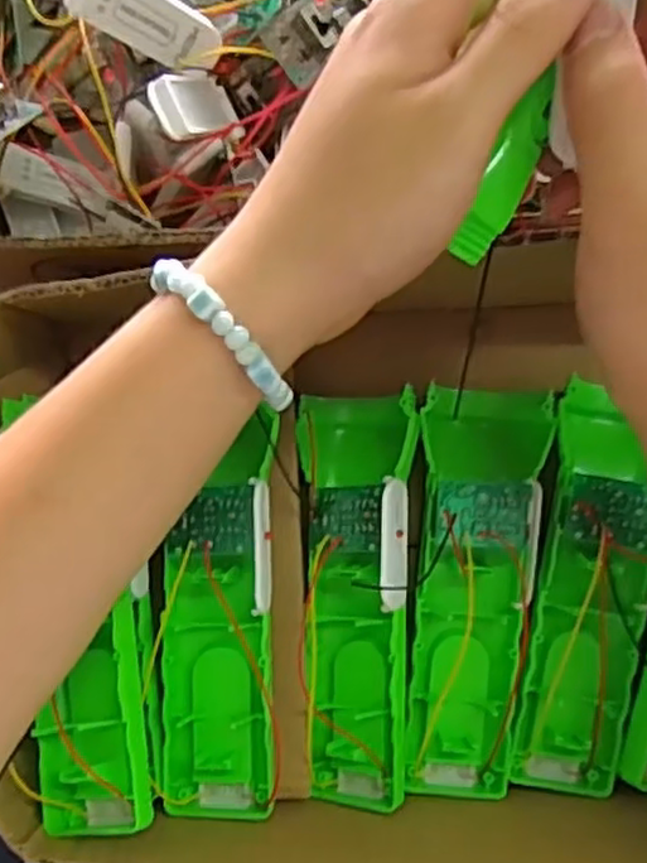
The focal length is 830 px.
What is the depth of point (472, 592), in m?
0.320
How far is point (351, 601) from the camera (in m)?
0.308
